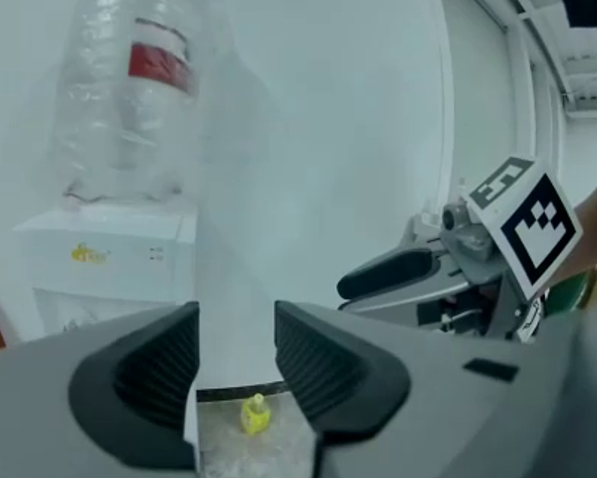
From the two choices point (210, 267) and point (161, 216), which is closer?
point (161, 216)

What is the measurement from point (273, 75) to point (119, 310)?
65.0cm

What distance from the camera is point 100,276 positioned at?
23.7 centimetres

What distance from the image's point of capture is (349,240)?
2.590 feet

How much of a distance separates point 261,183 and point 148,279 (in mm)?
405

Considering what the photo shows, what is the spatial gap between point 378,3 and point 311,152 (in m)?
0.667

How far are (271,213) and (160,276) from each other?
1.320 feet

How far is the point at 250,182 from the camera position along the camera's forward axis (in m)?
0.581

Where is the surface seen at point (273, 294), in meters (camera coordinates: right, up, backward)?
(-0.077, -0.179, -0.730)

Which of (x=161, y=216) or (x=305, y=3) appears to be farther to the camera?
(x=305, y=3)

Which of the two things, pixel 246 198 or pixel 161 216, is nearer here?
pixel 161 216

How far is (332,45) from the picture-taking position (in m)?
0.547

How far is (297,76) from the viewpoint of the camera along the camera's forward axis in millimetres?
535

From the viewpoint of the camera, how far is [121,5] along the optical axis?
5.76 inches

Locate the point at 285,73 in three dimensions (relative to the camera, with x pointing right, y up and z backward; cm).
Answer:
(-1.5, 45.2, -51.8)

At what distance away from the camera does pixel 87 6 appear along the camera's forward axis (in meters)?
0.123

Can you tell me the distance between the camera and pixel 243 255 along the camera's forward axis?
0.642 m

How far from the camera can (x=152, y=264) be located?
0.864ft

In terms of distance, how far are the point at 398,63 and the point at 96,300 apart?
3.620ft

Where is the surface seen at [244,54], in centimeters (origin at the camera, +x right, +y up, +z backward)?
(-11.7, 48.5, -45.4)

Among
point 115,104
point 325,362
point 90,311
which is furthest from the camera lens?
point 90,311

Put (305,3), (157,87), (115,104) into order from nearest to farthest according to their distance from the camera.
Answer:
(115,104), (157,87), (305,3)

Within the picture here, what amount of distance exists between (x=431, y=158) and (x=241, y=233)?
81.4cm
